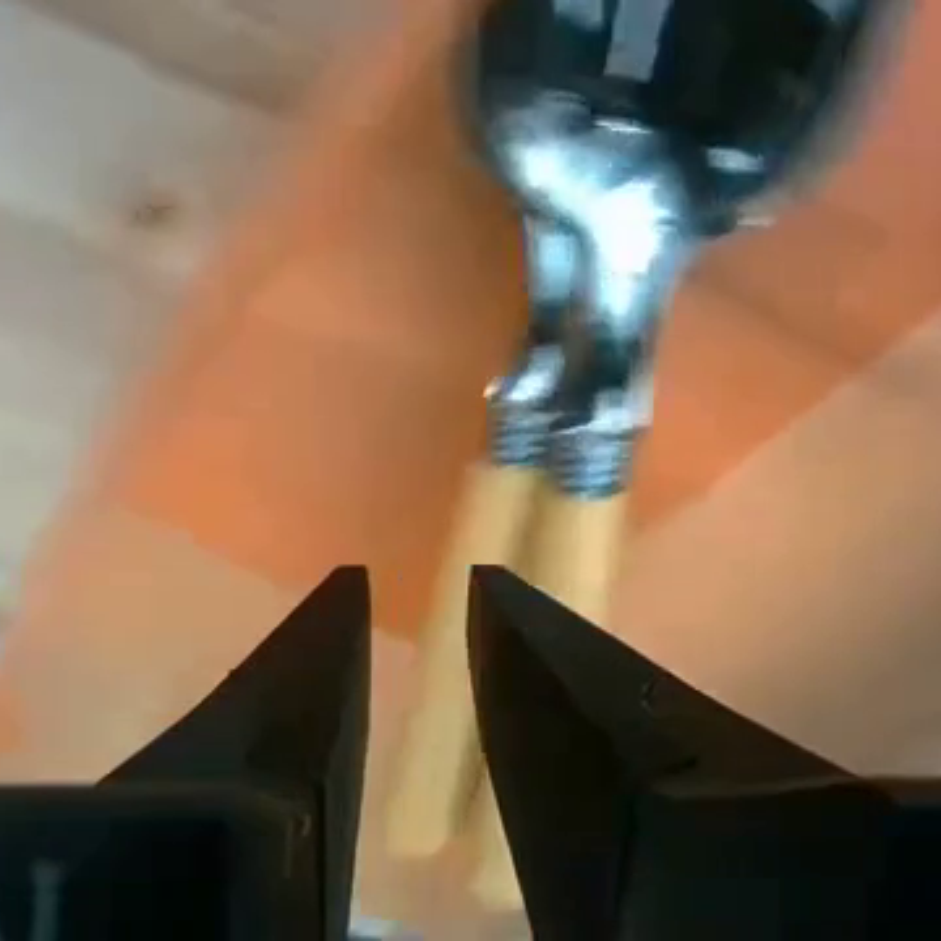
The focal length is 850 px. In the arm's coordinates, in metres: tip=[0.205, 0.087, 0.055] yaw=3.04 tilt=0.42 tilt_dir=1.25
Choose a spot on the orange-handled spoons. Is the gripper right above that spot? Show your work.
Orange-handled spoons: at (555, 565)
Going straight down, the gripper lands at: (447, 334)
Error right in the image ≈ 0.018 m
Error up in the image ≈ -0.012 m
Image right, in the arm's axes = (cos(yaw), sin(yaw)) = (cos(3.04), sin(3.04)) = (-0.995, 0.101)
Image up, in the arm's axes = (-sin(yaw), cos(yaw)) = (-0.101, -0.995)
Move = error right * image right + error up * image up = 0.018 * (-0.995, 0.101) + (-0.012) * (-0.101, -0.995) = (-0.017, 0.014) m
Goal = tip + move = (0.205, 0.087) + (-0.017, 0.014) = (0.188, 0.101) m
Length of the move = sqrt((-0.017)^2 + 0.014^2) = 0.022 m
Lined up (within 0.02 m)? 0.022 >= 0.02, so no
